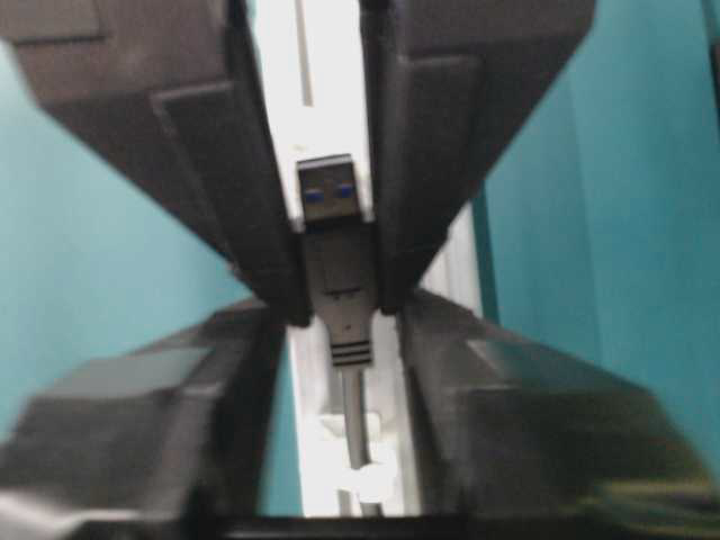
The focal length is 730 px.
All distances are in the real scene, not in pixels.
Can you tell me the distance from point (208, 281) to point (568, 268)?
0.403 feet

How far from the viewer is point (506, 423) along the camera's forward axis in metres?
0.08

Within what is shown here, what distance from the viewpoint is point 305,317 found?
13.9cm

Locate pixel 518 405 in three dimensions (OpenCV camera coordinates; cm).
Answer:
(1.9, 1.4, 8.5)

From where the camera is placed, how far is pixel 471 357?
102 mm

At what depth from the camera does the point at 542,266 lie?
0.812 ft

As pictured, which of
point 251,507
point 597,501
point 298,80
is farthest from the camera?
point 298,80

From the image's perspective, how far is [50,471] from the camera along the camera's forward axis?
7.8 centimetres

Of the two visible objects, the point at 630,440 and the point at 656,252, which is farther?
the point at 656,252

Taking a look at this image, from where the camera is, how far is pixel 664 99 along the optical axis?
9.87 inches

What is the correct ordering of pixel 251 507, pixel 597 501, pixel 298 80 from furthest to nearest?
1. pixel 298 80
2. pixel 251 507
3. pixel 597 501

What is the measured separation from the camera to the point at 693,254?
249 millimetres

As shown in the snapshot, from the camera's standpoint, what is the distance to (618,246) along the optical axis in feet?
0.81

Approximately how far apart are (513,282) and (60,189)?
160 millimetres

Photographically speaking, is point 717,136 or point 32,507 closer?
point 32,507

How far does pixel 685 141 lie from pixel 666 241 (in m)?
0.04

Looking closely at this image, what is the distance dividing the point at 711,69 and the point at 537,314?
0.347 ft

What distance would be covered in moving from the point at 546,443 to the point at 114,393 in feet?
0.17

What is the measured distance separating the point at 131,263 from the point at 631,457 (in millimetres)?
206

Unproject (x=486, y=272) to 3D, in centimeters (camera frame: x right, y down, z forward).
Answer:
(4.4, -0.3, 24.7)

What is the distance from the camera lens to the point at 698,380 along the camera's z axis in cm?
24.8

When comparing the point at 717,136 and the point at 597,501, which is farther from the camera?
the point at 717,136

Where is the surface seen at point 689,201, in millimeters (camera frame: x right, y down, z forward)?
(114, -27, 250)
